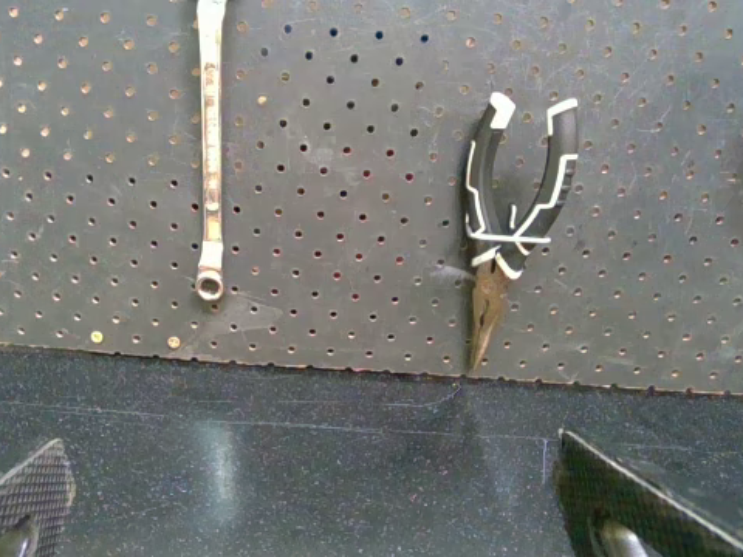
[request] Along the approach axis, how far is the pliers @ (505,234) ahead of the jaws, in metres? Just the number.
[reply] 0.199
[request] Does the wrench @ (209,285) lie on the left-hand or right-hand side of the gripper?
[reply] left
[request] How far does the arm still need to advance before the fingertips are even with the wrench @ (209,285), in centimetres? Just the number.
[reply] 21.4
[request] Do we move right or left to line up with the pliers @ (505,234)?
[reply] right
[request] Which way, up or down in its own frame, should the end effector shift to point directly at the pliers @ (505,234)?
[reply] down
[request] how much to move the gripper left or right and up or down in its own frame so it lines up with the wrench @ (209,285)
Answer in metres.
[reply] 0.073 left, 0.074 down
